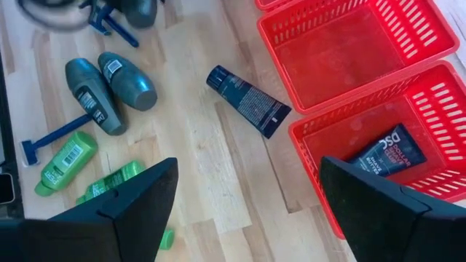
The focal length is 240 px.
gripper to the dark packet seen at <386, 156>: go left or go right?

right

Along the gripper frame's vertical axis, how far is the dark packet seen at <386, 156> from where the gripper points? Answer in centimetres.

down: 5.4

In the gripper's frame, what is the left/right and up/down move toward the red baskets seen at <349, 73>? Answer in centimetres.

right: 12.6; up: 2.3

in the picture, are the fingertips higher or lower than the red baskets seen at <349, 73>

lower

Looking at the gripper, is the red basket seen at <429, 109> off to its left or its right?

right

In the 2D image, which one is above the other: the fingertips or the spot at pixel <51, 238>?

the fingertips

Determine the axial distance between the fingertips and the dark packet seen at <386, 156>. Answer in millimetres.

123

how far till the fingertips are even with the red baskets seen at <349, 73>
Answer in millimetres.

185

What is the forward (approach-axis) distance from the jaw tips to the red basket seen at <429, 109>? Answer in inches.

5.3

